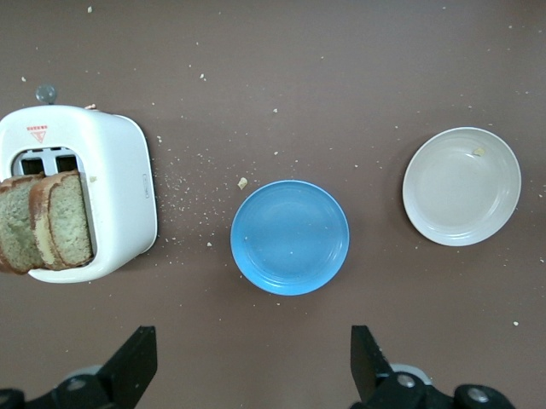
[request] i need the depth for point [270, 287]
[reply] 56.9 cm
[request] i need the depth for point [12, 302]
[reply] 58.9 cm
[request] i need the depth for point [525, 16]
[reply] 52.4 cm
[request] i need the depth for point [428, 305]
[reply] 59.5 cm
